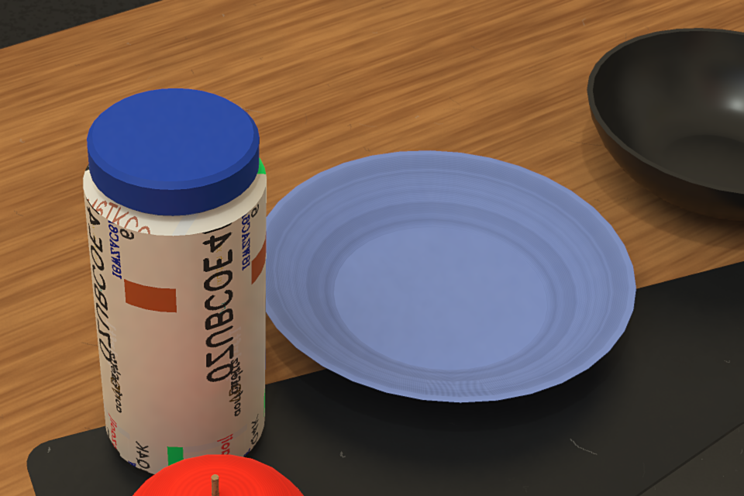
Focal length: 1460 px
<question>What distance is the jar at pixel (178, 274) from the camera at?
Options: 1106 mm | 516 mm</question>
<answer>516 mm</answer>
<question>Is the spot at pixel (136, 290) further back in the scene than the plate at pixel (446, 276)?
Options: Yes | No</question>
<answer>No</answer>
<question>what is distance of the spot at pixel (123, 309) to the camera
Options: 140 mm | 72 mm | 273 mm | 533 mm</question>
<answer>533 mm</answer>
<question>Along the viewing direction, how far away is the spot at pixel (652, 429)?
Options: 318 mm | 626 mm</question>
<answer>626 mm</answer>
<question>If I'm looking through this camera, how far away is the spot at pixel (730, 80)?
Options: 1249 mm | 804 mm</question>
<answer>804 mm</answer>
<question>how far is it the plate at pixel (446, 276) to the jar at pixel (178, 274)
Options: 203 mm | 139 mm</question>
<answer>203 mm</answer>
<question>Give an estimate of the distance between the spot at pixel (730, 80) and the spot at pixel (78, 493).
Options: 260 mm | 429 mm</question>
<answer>429 mm</answer>
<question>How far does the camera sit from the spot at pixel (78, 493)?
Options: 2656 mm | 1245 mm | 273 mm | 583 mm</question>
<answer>583 mm</answer>
